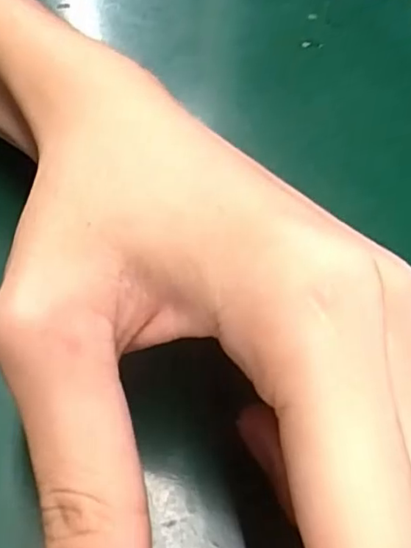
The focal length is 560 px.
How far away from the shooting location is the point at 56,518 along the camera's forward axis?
100 mm

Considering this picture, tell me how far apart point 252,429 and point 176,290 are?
0.045 metres

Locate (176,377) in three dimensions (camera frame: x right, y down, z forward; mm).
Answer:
(-8, 28, 154)

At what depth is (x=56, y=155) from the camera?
0.135 m

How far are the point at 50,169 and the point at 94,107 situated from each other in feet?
0.073

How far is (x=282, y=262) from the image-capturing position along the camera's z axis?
97 millimetres

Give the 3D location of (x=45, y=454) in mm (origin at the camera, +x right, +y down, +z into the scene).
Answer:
(-29, 33, 102)

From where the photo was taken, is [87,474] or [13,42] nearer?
[87,474]

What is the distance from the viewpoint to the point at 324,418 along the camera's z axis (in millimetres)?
92

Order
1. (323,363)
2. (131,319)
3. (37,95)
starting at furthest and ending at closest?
(37,95) > (131,319) > (323,363)

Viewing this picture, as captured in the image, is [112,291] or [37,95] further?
[37,95]

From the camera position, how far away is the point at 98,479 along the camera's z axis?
0.329 ft

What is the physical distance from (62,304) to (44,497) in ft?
0.115

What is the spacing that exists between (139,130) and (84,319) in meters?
0.053

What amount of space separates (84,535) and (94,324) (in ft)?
0.122

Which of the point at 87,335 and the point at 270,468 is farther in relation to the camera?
the point at 270,468

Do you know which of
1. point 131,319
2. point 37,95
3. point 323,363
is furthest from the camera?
point 37,95

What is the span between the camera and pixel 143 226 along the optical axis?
114 mm

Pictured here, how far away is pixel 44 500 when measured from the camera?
101 millimetres

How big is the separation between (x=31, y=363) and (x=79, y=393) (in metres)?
0.011

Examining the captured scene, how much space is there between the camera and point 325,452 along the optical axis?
0.091 m

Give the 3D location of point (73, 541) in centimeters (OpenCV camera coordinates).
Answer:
(-2.3, 4.6, 9.7)

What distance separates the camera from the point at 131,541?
0.319 ft
